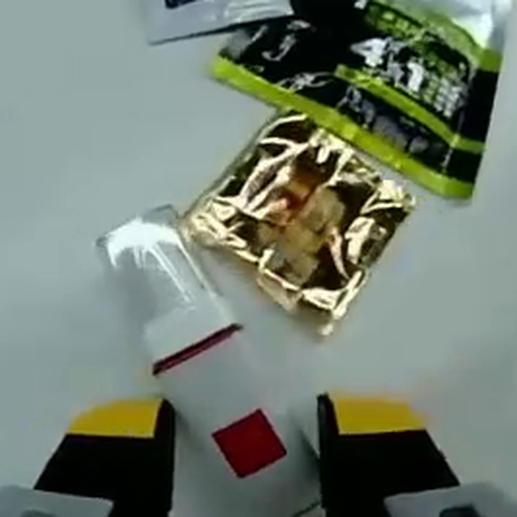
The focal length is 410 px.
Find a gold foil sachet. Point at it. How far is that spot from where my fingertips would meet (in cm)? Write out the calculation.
Where the fingertips would meet: pixel (223, 382), depth ≈ 12.4 cm
Gold foil sachet: pixel (299, 206), depth ≈ 14.2 cm
Ahead = object depth - fingertip depth = 14.2 - 12.4 = 1.8 cm
Right of the fingertips ≈ 2.6 cm
Down from the fingertips ≈ -5.7 cm
Straight-line distance = sqrt(ahead^2 + right^2 + down^2) = sqrt(1.8^2 + 2.6^2 + (-5.7)^2) = 6.5 cm
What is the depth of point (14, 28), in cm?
16.5
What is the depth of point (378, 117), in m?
0.15
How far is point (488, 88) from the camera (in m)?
0.16
